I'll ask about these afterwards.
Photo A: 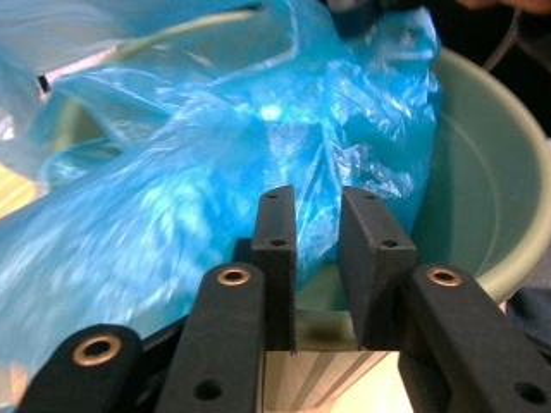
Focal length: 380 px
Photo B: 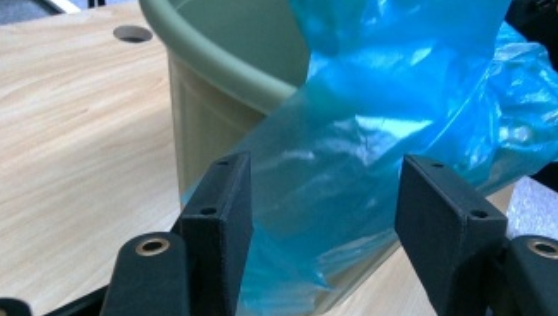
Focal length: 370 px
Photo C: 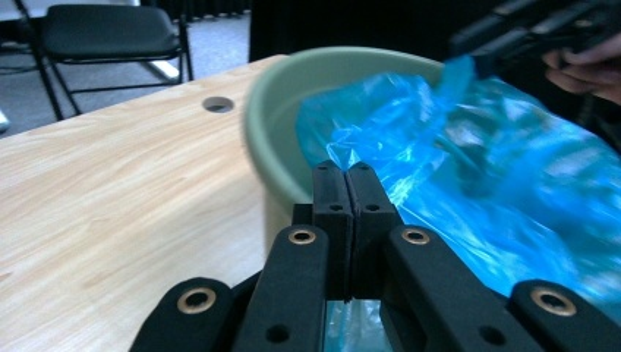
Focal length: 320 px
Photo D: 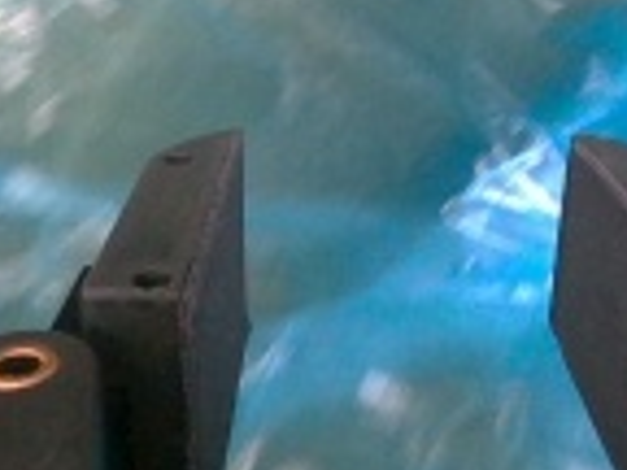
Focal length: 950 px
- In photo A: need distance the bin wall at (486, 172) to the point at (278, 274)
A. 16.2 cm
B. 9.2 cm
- A
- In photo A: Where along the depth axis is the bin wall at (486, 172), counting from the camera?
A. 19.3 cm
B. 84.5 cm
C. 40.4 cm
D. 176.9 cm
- A
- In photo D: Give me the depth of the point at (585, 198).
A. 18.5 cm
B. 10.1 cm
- B
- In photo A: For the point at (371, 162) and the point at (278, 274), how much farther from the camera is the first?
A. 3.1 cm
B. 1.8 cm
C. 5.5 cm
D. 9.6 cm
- D
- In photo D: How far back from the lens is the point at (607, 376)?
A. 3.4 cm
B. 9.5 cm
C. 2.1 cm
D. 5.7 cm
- B
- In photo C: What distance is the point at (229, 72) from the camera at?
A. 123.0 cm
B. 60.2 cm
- B
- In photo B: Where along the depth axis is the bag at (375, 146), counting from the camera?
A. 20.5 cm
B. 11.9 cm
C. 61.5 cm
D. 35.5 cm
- B
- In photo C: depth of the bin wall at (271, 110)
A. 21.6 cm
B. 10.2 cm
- A
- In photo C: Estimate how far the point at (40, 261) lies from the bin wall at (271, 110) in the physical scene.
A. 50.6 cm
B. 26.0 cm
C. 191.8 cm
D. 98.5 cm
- B
